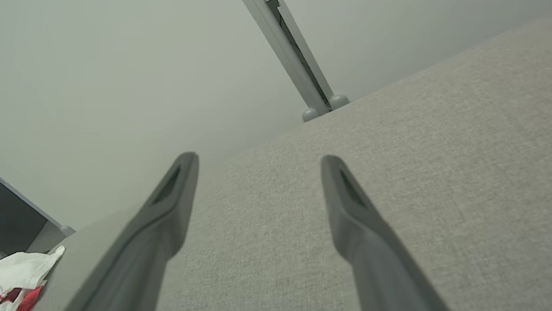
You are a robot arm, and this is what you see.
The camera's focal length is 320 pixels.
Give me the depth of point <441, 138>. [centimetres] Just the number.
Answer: 26.5
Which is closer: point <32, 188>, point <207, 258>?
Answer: point <207, 258>
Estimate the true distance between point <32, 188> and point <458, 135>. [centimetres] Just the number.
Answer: 117.3
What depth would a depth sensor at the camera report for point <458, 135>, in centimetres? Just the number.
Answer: 25.9
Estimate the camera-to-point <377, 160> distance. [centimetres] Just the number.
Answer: 28.5
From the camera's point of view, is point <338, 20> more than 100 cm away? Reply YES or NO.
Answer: NO
